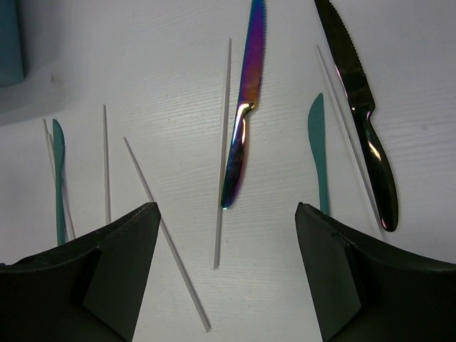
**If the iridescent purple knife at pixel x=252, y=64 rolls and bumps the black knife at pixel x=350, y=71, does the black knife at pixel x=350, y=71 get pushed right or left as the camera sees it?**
right

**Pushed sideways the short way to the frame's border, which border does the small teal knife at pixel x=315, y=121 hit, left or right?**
right

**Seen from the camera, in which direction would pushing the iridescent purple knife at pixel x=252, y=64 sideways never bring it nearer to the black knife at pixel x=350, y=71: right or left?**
left

